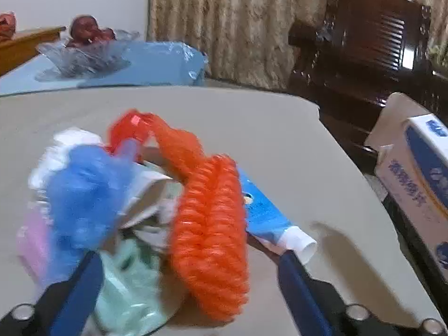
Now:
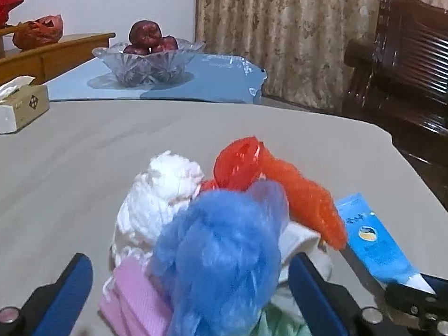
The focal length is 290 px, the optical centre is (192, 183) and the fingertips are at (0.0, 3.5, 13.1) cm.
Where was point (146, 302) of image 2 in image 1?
[42, 236]
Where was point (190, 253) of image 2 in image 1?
[56, 190]
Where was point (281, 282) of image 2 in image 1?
[145, 218]
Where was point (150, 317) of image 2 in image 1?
[43, 245]
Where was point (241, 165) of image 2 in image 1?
[124, 131]
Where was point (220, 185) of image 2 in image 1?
[109, 149]
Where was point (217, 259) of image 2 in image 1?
[70, 190]
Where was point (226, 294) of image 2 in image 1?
[75, 216]
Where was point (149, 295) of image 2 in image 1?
[44, 231]
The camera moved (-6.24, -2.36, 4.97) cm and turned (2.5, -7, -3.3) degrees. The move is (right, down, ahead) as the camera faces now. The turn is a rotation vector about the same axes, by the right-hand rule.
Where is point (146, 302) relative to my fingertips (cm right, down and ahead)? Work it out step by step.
Match in image 1: (42, 236)
Lens distortion: too large to triangulate
Depth by eye: about 14.8 cm
Right of the camera: about -2.5 cm
Down from the camera: about 6.5 cm
Offset = (right, down, depth) - fingertips = (-2.5, 6.5, 14.8) - (0.0, 3.5, 13.1) = (-2.5, 3.0, 1.7) cm
Would closing now pinch that exact spot? no
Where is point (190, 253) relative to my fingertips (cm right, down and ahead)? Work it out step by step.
Match in image 1: (56, 190)
Lens distortion: too large to triangulate
Depth by eye: about 11.4 cm
Right of the camera = (x - centre x) * depth / focal length = (190 - 192) * 11.4 / 290 = -0.1 cm
Down from the camera = (y - centre y) * depth / focal length = (253 - 183) * 11.4 / 290 = 2.8 cm
Offset = (right, down, depth) - fingertips = (-0.1, 2.8, 11.4) - (0.0, 3.5, 13.1) = (-0.1, -0.7, -1.7) cm
Would closing now pinch that exact spot? maybe
